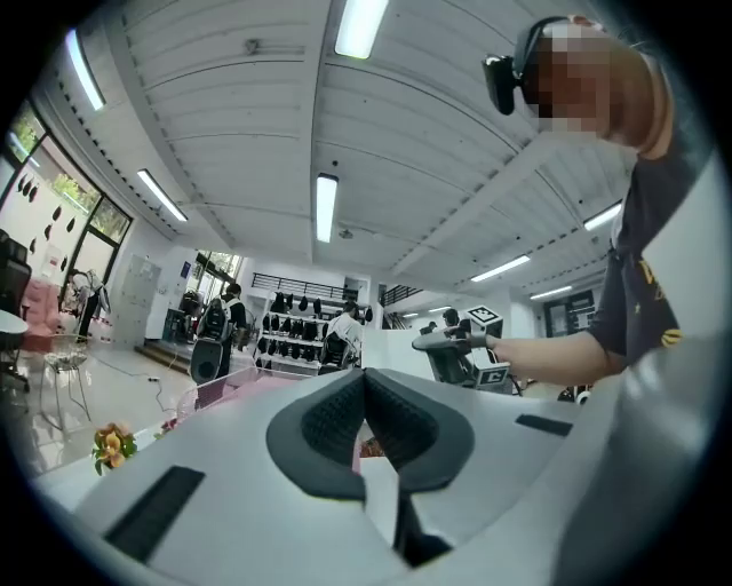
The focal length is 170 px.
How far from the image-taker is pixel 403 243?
2.958 metres

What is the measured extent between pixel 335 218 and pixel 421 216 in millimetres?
1256

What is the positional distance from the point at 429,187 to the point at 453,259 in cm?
194.6

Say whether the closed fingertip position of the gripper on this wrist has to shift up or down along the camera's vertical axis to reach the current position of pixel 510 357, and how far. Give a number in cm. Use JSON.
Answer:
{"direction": "down", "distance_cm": 6.9}

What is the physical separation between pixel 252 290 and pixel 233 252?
453.6cm

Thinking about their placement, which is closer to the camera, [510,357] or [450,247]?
[510,357]

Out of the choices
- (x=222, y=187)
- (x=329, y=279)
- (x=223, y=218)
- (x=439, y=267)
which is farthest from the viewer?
(x=329, y=279)

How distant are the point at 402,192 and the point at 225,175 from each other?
228.9cm

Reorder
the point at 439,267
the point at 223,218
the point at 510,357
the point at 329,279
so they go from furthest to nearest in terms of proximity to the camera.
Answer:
the point at 329,279
the point at 439,267
the point at 223,218
the point at 510,357

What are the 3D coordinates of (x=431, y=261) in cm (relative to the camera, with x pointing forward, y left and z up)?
(348.9, -142.3, 59.8)

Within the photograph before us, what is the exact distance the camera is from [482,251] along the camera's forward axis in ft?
9.261

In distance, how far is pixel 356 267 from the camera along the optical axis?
3972 millimetres

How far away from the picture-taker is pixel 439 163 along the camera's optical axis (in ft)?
4.697

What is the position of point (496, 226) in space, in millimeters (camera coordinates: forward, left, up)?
(2124, -1979, 954)

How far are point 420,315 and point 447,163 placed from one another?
576.0cm

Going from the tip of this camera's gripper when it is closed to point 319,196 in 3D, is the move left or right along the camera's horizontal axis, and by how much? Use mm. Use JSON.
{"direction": "left", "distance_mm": 463}

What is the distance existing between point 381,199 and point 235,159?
6.095 ft

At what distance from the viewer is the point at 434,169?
1526mm

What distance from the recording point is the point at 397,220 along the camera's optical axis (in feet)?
7.860

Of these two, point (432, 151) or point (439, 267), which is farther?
point (439, 267)

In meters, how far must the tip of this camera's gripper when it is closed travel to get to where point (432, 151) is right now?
1.948

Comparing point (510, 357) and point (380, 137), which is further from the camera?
point (380, 137)

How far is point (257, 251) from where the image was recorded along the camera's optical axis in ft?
11.605

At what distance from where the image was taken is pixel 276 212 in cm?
236.6

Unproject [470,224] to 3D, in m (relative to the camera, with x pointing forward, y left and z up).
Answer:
(2.229, -1.567, 0.959)

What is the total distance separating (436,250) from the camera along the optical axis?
9.911 feet

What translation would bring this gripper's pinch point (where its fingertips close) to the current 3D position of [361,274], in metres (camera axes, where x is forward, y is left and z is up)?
(3.885, 0.068, 0.418)
